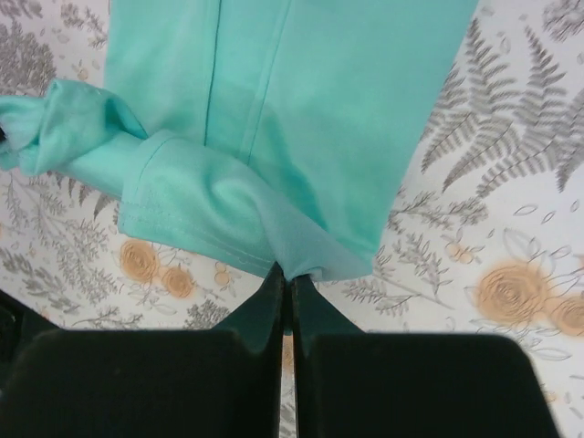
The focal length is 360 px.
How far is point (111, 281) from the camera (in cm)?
32.5
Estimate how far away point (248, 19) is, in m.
0.239
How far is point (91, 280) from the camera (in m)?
0.331
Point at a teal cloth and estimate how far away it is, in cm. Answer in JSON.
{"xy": [280, 109], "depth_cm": 24.4}
